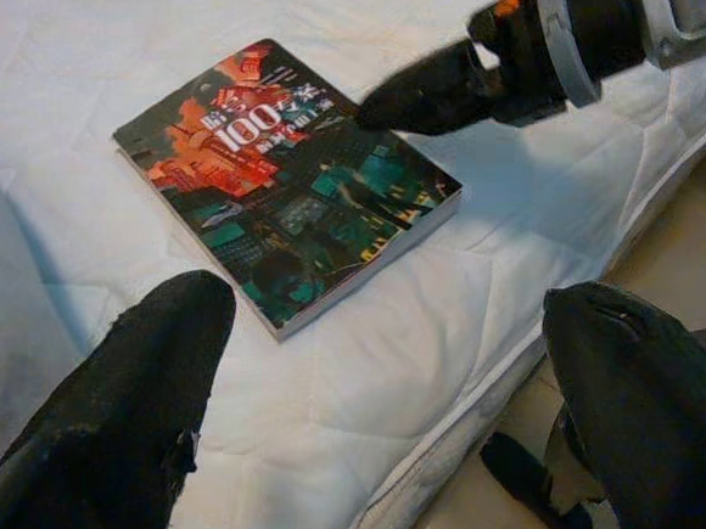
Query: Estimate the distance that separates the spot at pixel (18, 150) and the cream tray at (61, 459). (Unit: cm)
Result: Not in the image
Query: Could you work out the distance between the book at (286, 176) and the spot at pixel (562, 316), in cm?
Result: 25
Query: What's the depth to the spot at pixel (285, 124), in cm?
Result: 34
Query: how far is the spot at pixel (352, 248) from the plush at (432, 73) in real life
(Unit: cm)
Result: Not visible
